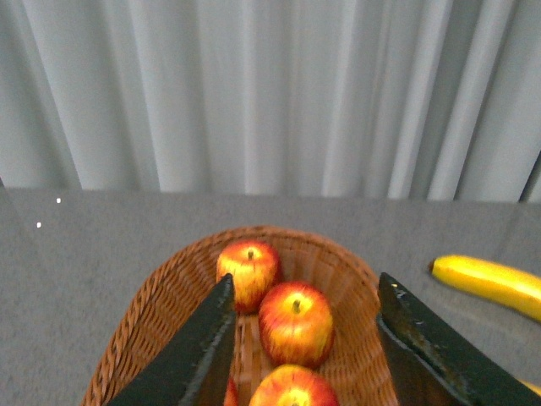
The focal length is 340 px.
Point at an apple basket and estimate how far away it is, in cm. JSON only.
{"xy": [356, 370], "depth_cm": 29.8}
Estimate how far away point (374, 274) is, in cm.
33.7
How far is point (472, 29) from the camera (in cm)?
48.6
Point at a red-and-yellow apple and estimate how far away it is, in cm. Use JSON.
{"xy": [250, 260], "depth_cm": 34.0}
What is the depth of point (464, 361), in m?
0.065
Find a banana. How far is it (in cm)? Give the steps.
Position in the image: (510, 287)
Opposite edges: (483, 297), (496, 263)
Apparent size = √((496 - 483)² + (297 - 263)²) = 36 px
Actual size ≈ 4.3 cm
Distance = focal length × actual size / apparent size = 340 × 4.3 / 36 = 40.6 cm
